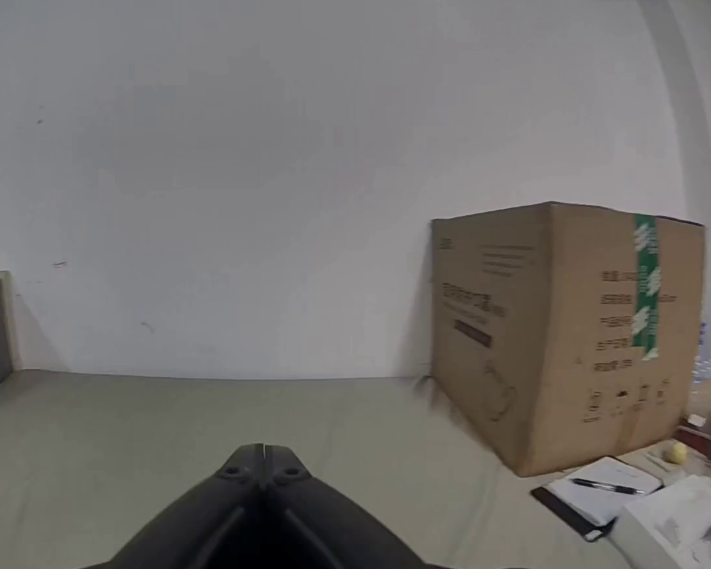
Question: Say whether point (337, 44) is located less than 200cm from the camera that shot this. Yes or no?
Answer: Yes

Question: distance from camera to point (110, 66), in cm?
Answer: Approx. 94cm

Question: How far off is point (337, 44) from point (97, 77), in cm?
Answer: Approx. 84cm

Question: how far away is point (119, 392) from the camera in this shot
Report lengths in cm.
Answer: Approx. 89cm

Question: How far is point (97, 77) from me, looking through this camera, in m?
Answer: Approx. 0.94m

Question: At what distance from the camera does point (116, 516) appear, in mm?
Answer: Approx. 414mm

